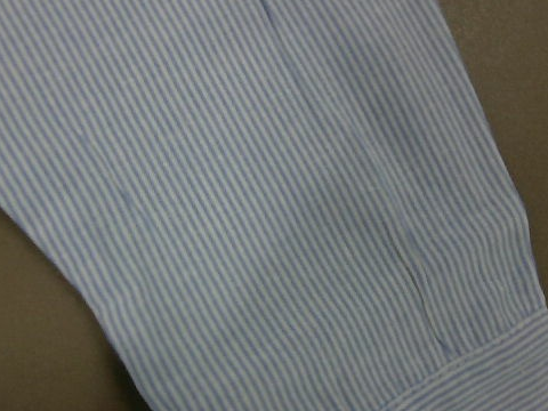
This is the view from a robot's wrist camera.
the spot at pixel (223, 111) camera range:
6.3 in
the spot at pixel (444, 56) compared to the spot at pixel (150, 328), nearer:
the spot at pixel (150, 328)
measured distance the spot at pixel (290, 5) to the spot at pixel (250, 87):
1.1 in
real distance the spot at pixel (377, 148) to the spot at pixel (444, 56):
1.5 in
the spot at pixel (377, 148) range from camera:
6.7 in
